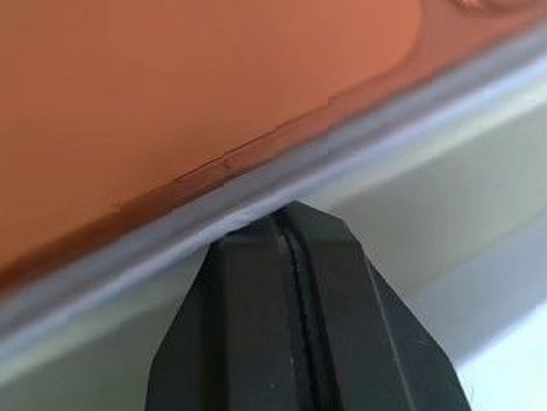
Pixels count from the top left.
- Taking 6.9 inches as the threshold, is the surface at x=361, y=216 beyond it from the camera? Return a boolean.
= false
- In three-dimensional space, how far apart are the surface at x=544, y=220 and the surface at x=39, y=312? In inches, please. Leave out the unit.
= 3.6
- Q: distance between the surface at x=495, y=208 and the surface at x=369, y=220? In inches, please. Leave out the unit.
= 1.1
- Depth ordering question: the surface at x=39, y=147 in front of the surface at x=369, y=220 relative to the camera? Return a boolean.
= true
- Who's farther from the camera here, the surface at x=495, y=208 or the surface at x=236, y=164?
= surface at x=495, y=208
